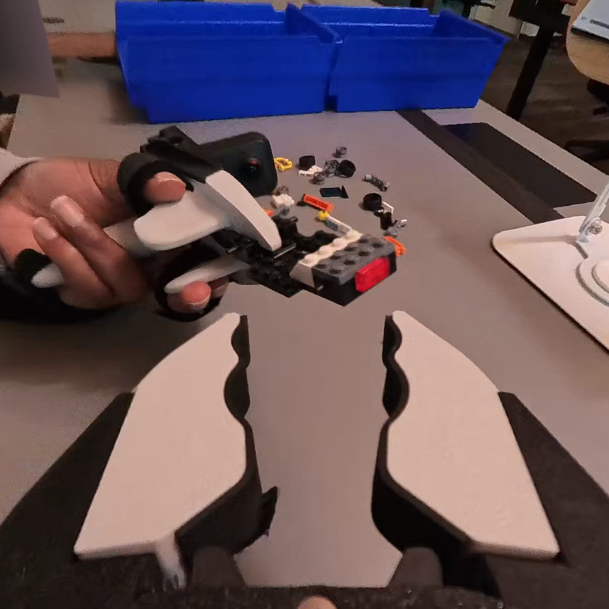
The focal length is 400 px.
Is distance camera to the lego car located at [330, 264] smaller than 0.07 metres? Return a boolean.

False

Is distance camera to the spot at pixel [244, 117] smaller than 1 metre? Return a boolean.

True

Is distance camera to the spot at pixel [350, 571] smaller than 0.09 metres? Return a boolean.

False

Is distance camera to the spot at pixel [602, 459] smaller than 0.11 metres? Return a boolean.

False

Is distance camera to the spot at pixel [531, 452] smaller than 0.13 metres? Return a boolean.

True

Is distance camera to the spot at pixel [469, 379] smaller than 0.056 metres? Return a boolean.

False

